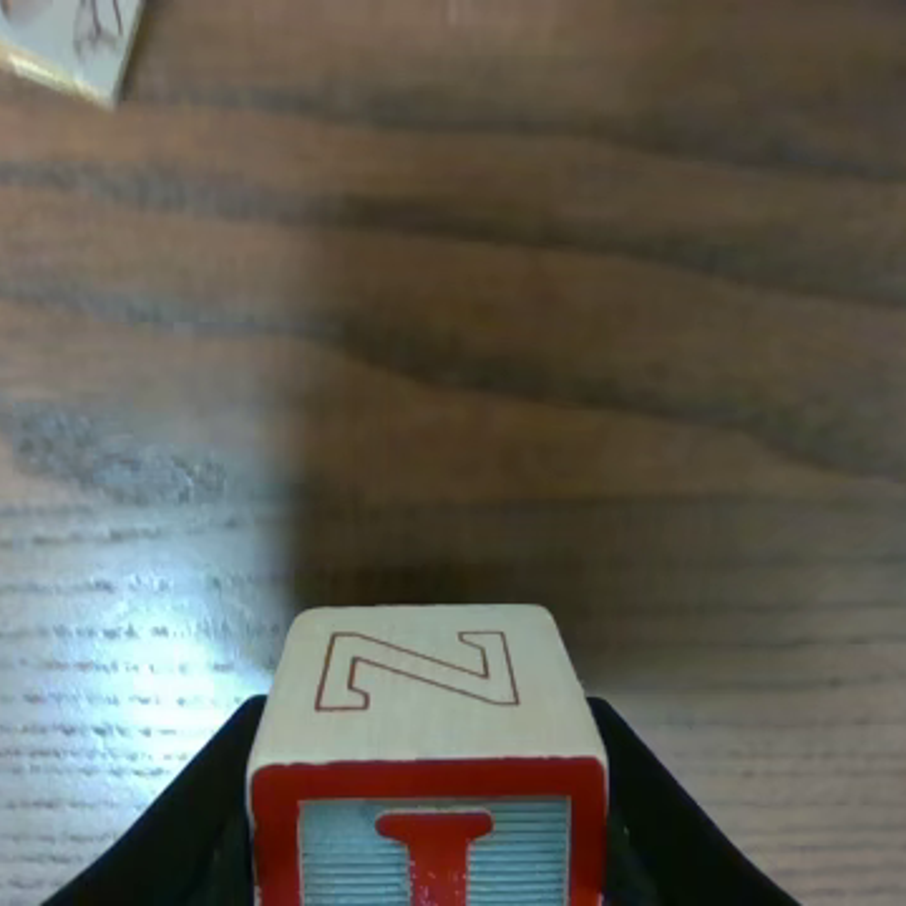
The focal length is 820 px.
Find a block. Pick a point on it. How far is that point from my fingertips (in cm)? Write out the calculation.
Where the fingertips would meet: pixel (414, 742), depth ≈ 9.5 cm
Block: pixel (429, 753), depth ≈ 6.5 cm
Ahead = object depth - fingertip depth = 6.5 - 9.5 = -3.0 cm
Right of the fingertips ≈ 0.2 cm
Down from the fingertips ≈ -1.0 cm
Total distance = sqrt(ahead^2 + right^2 + down^2) = sqrt((-3.0)^2 + 0.2^2 + (-1.0)^2) = 3.2 cm
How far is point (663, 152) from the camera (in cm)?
9.2
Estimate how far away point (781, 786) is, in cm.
10.8
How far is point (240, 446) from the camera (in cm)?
9.9
